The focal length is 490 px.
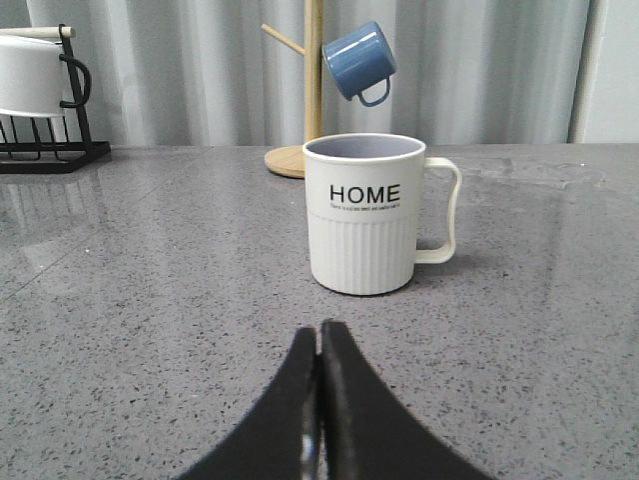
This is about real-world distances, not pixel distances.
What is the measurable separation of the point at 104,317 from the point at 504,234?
325mm

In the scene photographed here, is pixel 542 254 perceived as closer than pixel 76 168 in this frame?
Yes

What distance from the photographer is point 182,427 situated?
230mm

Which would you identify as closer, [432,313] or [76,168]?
[432,313]

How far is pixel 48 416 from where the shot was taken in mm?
237

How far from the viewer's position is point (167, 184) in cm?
59.3

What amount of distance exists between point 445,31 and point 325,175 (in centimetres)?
52.2

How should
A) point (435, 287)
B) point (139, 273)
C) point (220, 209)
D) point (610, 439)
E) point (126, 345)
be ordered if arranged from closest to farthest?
point (610, 439)
point (126, 345)
point (435, 287)
point (139, 273)
point (220, 209)

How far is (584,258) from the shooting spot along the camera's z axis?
0.39m

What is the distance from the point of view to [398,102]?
769 mm

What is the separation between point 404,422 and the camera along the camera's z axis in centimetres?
7.4

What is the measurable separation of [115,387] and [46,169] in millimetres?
488

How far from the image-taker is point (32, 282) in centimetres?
36.5

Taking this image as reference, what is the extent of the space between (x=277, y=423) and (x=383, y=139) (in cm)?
31.0

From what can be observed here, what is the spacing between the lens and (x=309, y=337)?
105mm

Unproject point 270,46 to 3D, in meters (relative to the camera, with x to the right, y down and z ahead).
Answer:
(-0.069, -0.271, 0.737)

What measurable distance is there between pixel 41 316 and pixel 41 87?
0.39 metres

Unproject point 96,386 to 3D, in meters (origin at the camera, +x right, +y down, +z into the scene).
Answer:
(-0.114, 0.082, 0.257)

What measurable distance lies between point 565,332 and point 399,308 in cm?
9.8

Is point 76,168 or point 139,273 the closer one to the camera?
point 139,273

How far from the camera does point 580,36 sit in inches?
27.76

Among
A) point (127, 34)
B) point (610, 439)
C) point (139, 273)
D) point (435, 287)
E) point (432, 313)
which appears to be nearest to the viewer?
point (610, 439)

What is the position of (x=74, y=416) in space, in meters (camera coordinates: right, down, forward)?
(-0.116, 0.090, 0.238)
